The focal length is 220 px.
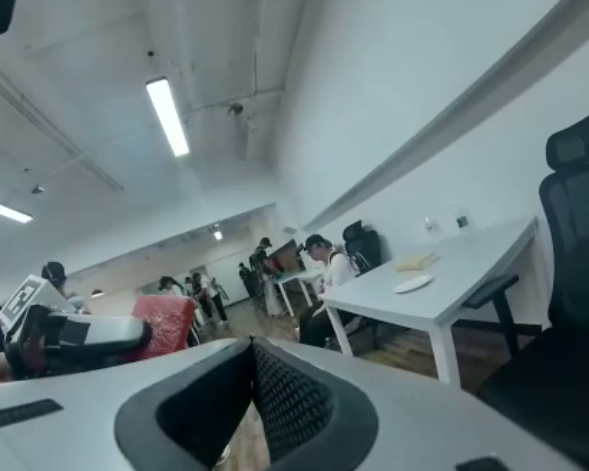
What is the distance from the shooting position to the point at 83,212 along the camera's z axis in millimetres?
2770

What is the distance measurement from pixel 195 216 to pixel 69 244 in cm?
245.7

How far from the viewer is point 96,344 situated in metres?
0.107

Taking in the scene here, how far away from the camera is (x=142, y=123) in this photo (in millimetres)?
2174

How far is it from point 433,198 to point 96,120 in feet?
11.454

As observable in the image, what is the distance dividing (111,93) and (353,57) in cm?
241.8

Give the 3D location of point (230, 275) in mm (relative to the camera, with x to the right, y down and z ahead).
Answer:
(-1536, 977, 4994)

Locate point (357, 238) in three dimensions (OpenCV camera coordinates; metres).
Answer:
(0.641, 0.029, 2.201)

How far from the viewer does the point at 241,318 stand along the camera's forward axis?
15.510ft

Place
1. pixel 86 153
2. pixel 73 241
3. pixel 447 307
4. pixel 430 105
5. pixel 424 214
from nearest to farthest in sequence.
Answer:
pixel 447 307
pixel 430 105
pixel 424 214
pixel 86 153
pixel 73 241

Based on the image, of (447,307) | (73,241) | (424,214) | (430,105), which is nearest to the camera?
(447,307)

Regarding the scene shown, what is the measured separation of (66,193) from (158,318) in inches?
175.42

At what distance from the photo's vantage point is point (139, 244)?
9.966 ft

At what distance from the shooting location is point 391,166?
173.4 cm

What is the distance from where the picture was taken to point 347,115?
174.4cm

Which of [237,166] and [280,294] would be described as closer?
[237,166]

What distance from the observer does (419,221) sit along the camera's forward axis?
166.9 centimetres

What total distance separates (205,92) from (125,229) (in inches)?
102.31

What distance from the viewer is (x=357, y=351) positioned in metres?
1.875

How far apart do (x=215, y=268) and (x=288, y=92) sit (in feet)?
13.290

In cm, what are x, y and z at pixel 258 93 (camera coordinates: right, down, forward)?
(-38.9, -174.5, 235.2)

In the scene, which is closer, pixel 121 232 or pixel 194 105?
pixel 194 105

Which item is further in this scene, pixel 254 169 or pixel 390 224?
pixel 254 169
